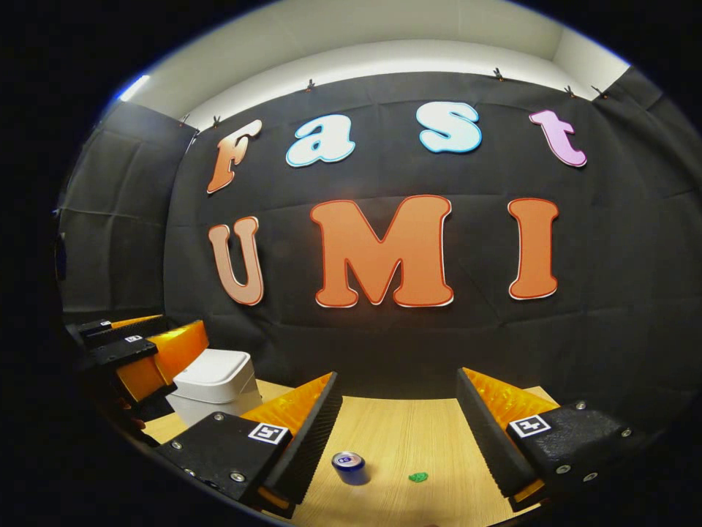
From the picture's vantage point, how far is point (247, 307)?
26.79 inches

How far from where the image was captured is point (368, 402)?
1.916ft

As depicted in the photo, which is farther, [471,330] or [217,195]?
[217,195]

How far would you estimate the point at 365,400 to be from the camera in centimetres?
60.5

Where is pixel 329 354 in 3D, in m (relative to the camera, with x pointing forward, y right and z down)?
(0.609, -0.068, 0.286)

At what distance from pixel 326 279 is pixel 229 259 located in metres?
0.358

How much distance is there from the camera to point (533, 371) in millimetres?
441

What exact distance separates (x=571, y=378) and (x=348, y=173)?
3.192 feet

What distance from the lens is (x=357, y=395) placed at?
0.611 meters

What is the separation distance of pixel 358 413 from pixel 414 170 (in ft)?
2.471

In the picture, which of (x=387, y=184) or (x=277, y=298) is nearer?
(x=387, y=184)

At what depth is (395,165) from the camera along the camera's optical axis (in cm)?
53.4

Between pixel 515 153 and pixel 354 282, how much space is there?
22.64 inches

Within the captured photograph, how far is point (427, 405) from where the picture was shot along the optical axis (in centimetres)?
52.3

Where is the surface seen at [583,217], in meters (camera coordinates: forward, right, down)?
(0.371, 0.600, -0.149)

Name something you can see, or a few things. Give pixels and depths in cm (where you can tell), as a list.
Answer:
- black cloth wall [615,293]
- desktop [417,439]: 38.2 cm
- garbage bin [216,384]: 29.7 cm
- small green scrap [418,477]
- pop can [349,468]

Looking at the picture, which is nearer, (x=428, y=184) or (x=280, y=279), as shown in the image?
(x=428, y=184)

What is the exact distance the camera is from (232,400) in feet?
1.025
